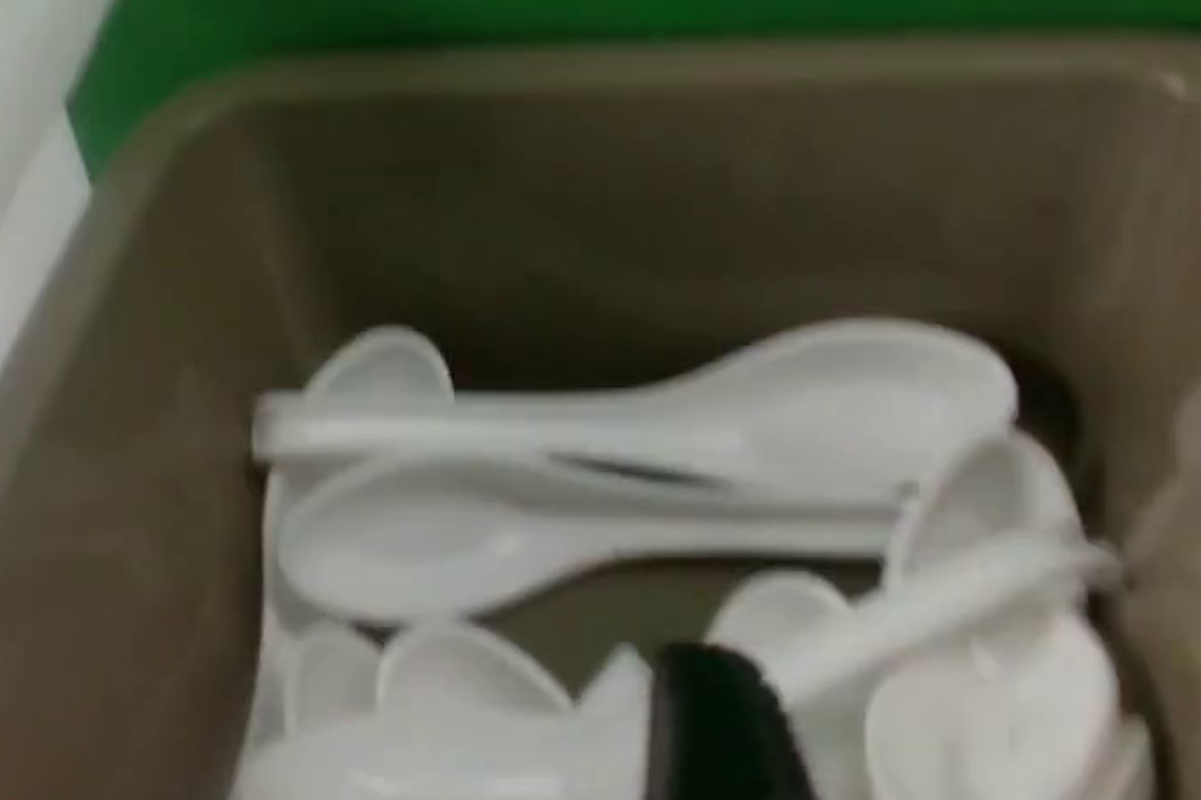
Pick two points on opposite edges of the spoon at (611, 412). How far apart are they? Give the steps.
Actual size ≈ 14.7 cm
Endpoints: (257, 412), (1013, 412)
Size in pixels = 1013 - 257 = 756 px
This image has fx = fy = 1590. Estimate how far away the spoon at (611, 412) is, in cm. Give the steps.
Depth = focal length × actual size / size in pixels = 1590 × 14.7 / 756 = 30.9 cm
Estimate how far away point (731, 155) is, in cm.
31.1
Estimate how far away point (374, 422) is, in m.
0.32
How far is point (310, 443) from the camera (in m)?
0.32
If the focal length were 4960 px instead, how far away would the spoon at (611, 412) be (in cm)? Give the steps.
Depth = focal length × actual size / size in pixels = 4960 × 14.7 / 756 = 96.4 cm
